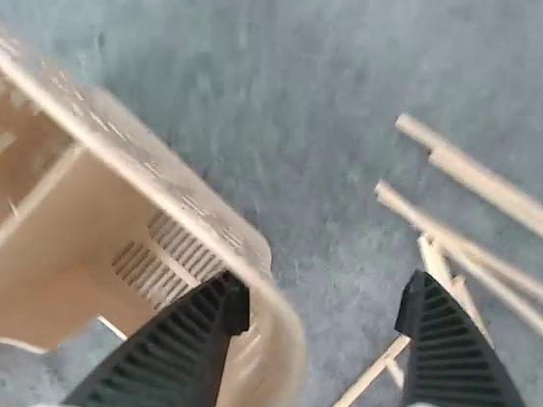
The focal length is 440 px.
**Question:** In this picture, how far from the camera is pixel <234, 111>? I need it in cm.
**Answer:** 26.1 centimeters.

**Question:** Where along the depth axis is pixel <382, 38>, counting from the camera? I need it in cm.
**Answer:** 26.3 centimeters.

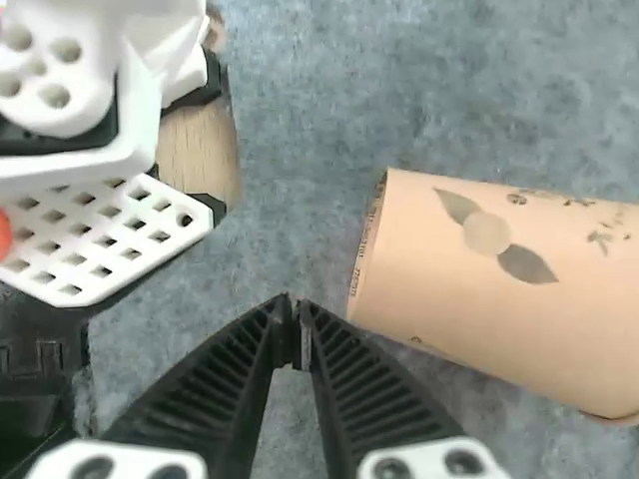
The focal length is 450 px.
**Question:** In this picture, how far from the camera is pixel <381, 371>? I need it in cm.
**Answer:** 10.1 centimeters.

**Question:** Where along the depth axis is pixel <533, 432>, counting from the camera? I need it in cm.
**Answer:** 19.4 centimeters.

